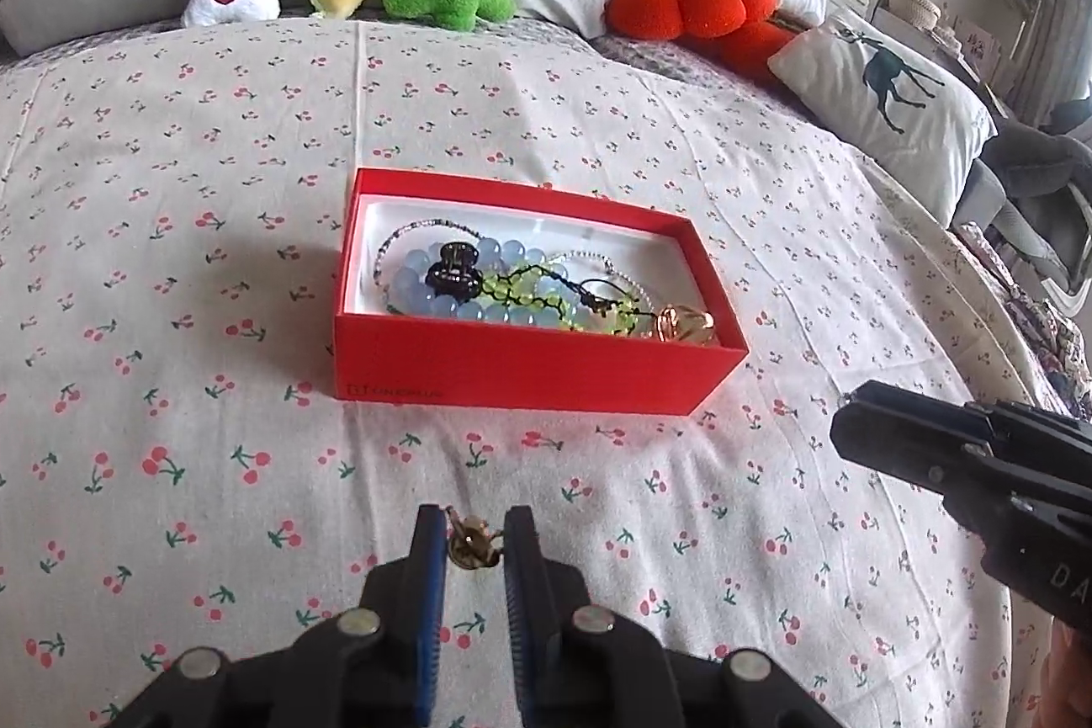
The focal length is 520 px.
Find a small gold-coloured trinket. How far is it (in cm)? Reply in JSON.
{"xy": [473, 544], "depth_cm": 12.3}
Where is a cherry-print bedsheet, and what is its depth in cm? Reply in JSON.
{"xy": [72, 369], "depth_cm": 18.6}
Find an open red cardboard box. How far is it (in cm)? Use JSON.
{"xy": [536, 360], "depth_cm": 20.1}
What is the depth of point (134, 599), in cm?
14.3
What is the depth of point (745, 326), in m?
0.30
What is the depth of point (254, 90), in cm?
31.5
